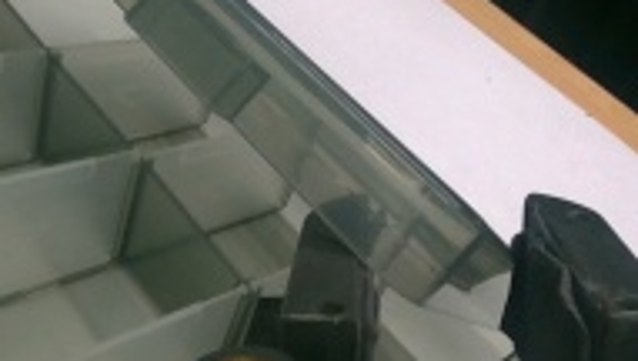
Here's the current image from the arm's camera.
Please report the distance between the lens and the surface at column 322, row 51. I need it in cm. Reply in plain English.
=> 35.7 cm or so.
Give the depth of the surface at column 609, row 275 relative to the camera. I need it in cm. Reply in plain English.
=> Approximately 7.6 cm.
the surface at column 576, row 111 further from lens than the surface at column 385, row 205
Yes or no?
=> yes
what depth is the surface at column 275, row 78 at
I need it in cm. Reply in plain English.
=> The surface at column 275, row 78 sits about 10.4 cm away.
Quick one: depth of the surface at column 58, row 245 in cm? Reply in plain English.
=> Depth: 19.4 cm.
Can you measure the surface at column 322, row 51 to the surface at column 372, row 242 in cm? Reply in plain English.
=> Best guess: 27.4 cm.
